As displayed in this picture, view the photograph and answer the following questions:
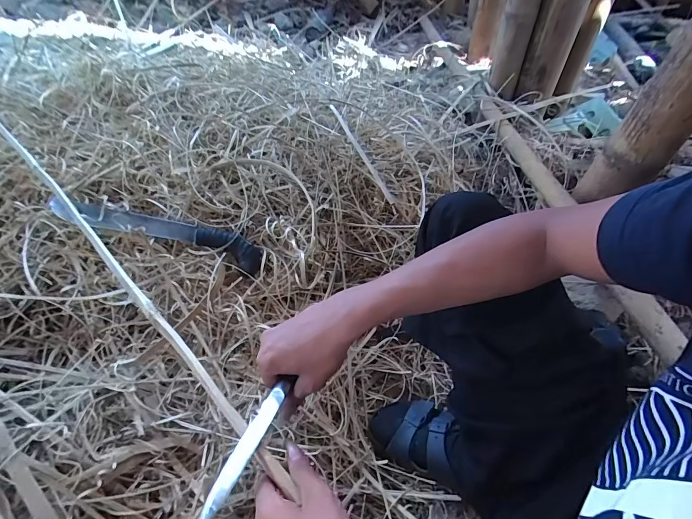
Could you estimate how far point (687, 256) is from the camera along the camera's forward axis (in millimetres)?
228

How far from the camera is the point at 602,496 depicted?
0.281 meters

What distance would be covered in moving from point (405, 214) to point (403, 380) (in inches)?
12.93

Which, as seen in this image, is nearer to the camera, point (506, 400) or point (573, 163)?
point (506, 400)

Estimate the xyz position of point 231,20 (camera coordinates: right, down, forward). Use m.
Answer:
(-0.417, -0.872, 1.334)

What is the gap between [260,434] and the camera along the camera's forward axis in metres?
0.345

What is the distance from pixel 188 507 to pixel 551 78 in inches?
46.75

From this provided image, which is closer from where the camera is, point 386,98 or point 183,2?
point 386,98

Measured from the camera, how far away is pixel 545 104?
3.090 feet

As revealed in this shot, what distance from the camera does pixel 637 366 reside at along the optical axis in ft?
2.216

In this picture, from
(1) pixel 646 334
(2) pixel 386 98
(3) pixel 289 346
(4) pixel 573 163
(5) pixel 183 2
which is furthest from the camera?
(5) pixel 183 2

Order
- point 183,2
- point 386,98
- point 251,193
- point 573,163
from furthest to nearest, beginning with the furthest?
point 183,2 > point 386,98 > point 573,163 > point 251,193

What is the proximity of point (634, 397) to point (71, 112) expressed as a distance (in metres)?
1.213

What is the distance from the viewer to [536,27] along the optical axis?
2.949ft

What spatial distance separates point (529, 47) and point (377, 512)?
1079mm

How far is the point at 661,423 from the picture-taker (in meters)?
0.243

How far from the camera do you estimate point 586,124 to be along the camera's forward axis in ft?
3.307

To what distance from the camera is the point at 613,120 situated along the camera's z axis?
1.026m

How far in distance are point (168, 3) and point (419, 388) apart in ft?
4.852

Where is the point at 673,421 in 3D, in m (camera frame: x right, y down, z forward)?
(0.211, 0.105, 0.236)

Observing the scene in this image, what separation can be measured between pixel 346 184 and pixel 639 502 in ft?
2.128

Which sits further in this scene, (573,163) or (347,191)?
(573,163)

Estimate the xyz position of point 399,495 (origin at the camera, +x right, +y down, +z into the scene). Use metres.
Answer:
(0.082, 0.359, 0.557)
